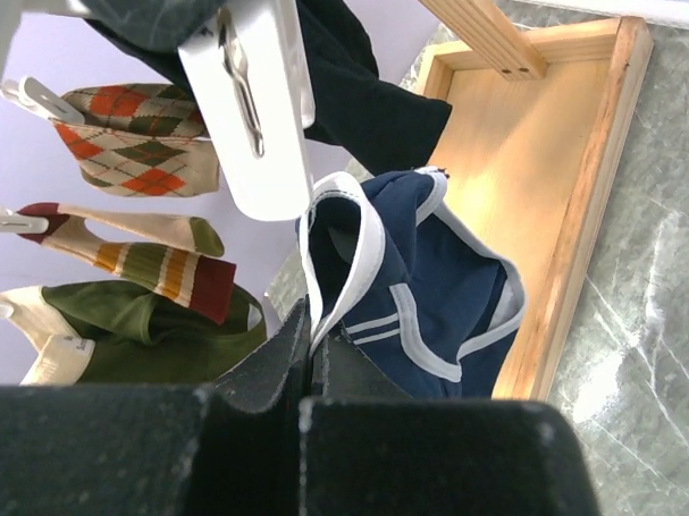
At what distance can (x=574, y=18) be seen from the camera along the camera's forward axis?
17.61 inches

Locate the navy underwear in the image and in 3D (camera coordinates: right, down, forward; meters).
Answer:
(429,290), at (0.039, 0.015, 0.203)

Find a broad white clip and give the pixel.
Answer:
(260, 109)

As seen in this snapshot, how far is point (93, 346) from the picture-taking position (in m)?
0.383

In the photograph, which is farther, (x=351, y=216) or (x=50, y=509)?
(x=351, y=216)

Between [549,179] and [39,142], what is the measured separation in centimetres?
57.1

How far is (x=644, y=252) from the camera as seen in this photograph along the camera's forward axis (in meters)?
0.409

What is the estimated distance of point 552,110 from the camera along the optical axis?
1.580ft

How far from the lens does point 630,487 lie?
391mm

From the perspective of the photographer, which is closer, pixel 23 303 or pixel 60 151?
pixel 23 303

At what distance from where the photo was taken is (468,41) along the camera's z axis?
1.504ft

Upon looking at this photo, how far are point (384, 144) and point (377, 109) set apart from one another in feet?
0.091

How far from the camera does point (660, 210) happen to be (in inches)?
15.94

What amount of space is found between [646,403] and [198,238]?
433 millimetres

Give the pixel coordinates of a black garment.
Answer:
(361, 96)

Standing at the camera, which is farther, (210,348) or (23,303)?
(210,348)

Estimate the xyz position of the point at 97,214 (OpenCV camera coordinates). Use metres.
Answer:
(-0.208, -0.036, 0.367)

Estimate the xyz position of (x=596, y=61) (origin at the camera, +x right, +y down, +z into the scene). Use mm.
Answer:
(257, -200, 452)

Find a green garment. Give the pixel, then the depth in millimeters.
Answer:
(146, 329), 414 millimeters

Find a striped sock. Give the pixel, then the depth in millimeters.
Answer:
[146,268], 409 millimeters

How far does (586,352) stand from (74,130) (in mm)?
483

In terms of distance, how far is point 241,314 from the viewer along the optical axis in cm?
49.6
